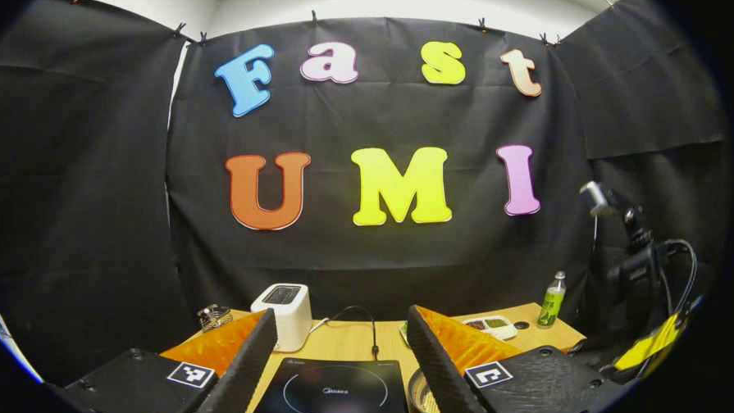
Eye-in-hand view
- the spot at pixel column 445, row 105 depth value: 87 centimeters
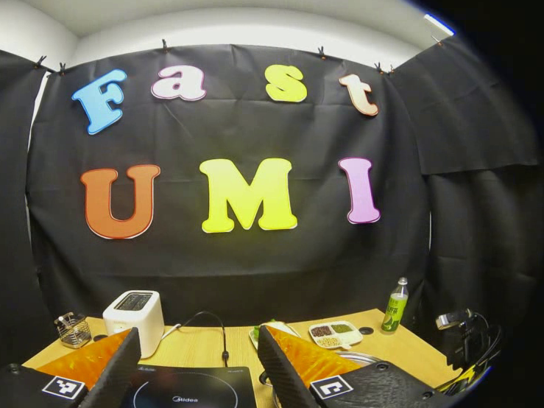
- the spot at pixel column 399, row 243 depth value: 94 centimeters
